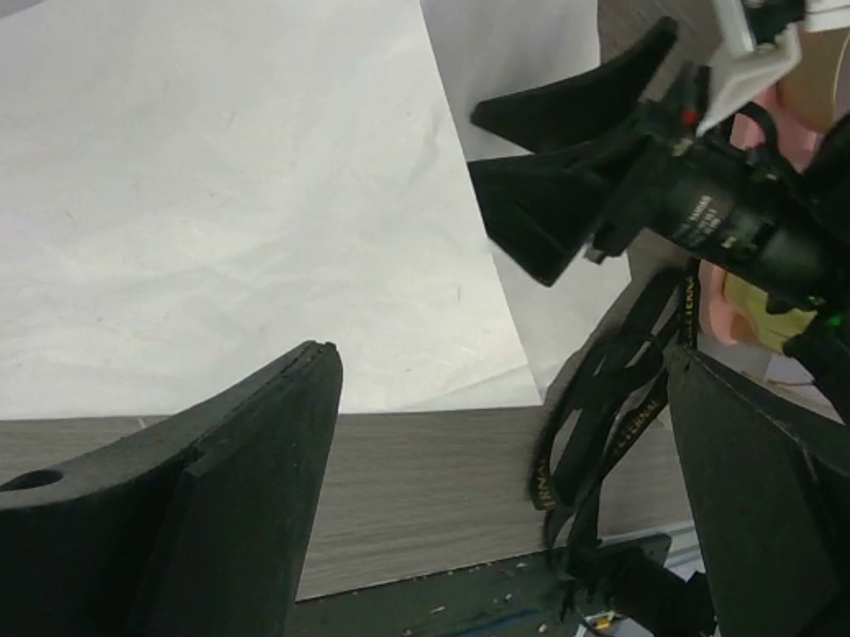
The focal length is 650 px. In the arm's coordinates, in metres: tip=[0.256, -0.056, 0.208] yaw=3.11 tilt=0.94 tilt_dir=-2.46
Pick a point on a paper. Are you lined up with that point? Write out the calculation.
Paper: at (228, 183)
Where the gripper would land, going straight down: (180, 211)
Error right in the image ≈ 0.023 m
Error up in the image ≈ 0.010 m
Image right, in the arm's axes = (cos(yaw), sin(yaw)) = (cos(3.11), sin(3.11)) = (-1.000, 0.032)
Image up, in the arm's axes = (-sin(yaw), cos(yaw)) = (-0.032, -1.000)
Move = error right × image right + error up × image up = 0.023 × (-1.000, 0.032) + 0.010 × (-0.032, -1.000) = (-0.023, -0.009) m
Goal = tip + move = (0.256, -0.056) + (-0.023, -0.009) = (0.233, -0.065) m
Length of the move = √((-0.023)² + (-0.009)²) = 0.025 m
Lined up (within 0.02 m)? 0.025 ≥ 0.02, so no
